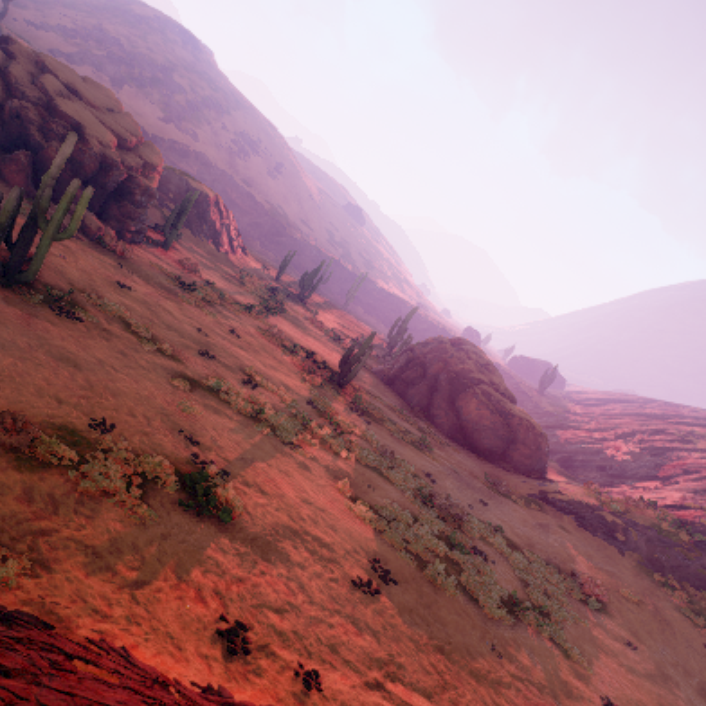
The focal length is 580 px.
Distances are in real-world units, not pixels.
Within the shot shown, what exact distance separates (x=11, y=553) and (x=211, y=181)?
6785 centimetres

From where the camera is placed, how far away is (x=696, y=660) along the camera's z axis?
2053 cm

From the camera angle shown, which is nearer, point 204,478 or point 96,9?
point 204,478

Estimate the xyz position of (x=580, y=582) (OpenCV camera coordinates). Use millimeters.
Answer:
(8092, 8309, 20613)

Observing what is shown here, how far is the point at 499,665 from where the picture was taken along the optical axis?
458 inches

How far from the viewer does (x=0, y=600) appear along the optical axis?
5.46 meters

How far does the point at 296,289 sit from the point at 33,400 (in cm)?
4570

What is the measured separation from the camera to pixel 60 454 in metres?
8.77

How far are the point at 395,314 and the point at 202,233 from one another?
135ft

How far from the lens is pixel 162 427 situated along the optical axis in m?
12.0

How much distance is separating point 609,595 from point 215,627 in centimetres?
1885

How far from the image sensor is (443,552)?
50.4ft

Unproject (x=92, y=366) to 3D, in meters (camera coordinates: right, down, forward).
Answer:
(-5.87, 0.34, 12.56)

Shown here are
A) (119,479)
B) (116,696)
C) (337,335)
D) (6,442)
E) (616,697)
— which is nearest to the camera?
(116,696)

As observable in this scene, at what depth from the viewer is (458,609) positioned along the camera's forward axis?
506 inches

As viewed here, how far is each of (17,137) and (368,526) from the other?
21.0 meters

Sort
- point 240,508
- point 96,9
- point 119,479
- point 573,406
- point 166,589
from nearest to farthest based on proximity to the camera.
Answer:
point 166,589
point 119,479
point 240,508
point 573,406
point 96,9

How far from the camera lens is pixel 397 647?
989 cm

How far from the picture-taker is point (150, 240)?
99.6ft

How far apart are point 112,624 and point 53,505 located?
233 centimetres

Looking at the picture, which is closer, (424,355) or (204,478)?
(204,478)

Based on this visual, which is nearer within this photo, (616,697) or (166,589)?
(166,589)

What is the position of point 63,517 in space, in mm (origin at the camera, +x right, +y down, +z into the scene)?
(-4048, 2309, 7575)
